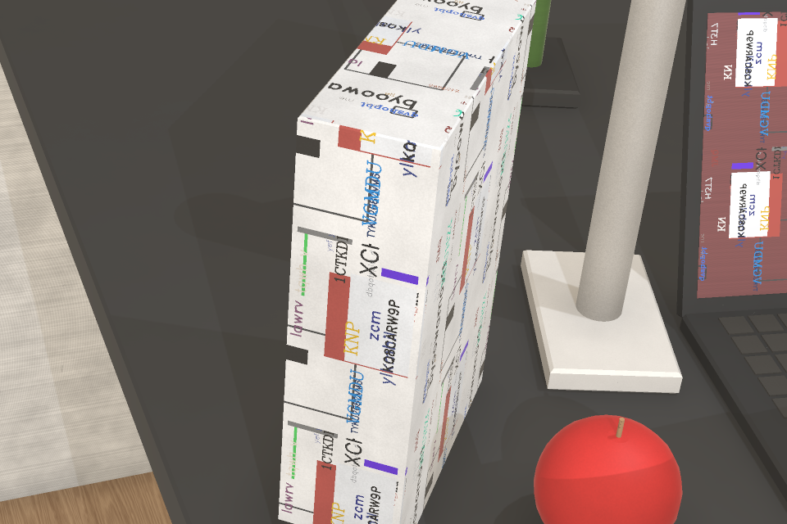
**Question:** depth from camera for the surface at 716,159
**Answer:** 84.3 centimetres

**Question:** which of the surface at 65,420 and the surface at 525,100 does the camera see from farther away
**Answer:** the surface at 65,420

**Question:** How far away from the viewer does the surface at 441,357 sit?
**Answer:** 66.2 centimetres

**Question:** How far away from the viewer does the surface at 618,148 sit?
**Answer:** 78.0 centimetres

**Question:** I want to know how far the surface at 739,60 is from the camera.
**Answer:** 83.4 centimetres

**Question:** Estimate the distance between the camera and the surface at 46,276.
**Answer:** 175.5 centimetres

**Question:** Between the surface at 739,60 and the surface at 65,420, how far is it?
**Answer:** 126.8 centimetres

